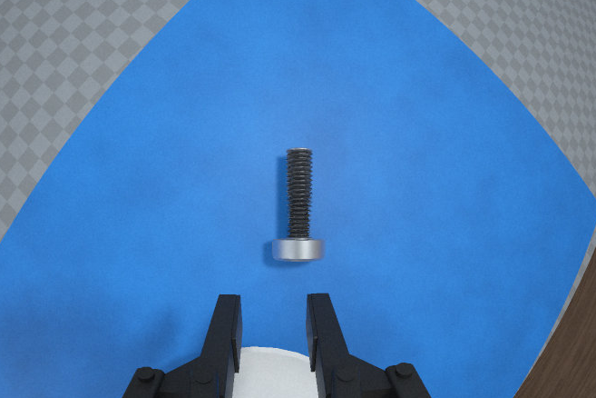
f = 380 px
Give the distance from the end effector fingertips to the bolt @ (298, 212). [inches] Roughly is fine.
4
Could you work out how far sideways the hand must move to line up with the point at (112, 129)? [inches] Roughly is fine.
4 left
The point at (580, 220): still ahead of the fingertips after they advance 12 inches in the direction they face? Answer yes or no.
No.
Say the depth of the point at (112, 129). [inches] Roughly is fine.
9
